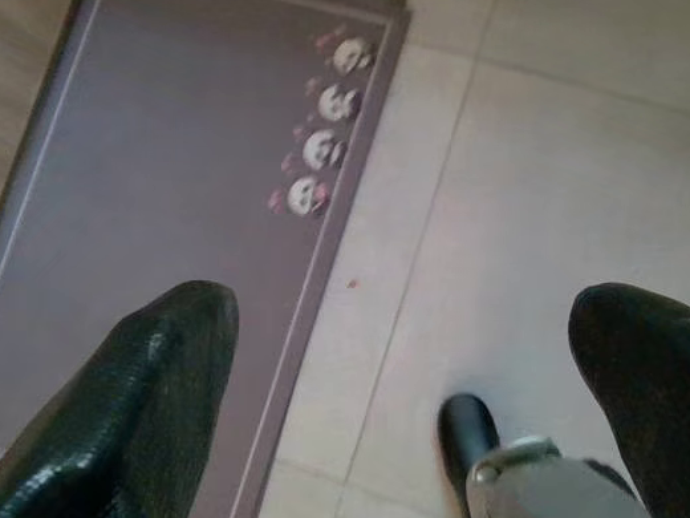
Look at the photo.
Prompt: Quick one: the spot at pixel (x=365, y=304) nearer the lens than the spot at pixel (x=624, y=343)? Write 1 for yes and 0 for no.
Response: 0

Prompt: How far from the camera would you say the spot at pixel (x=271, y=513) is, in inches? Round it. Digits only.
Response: 27

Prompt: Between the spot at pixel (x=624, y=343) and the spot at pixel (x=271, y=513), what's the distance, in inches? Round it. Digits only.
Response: 27

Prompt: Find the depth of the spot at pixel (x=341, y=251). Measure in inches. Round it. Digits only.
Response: 28

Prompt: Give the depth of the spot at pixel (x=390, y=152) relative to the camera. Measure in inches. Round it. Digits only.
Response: 28

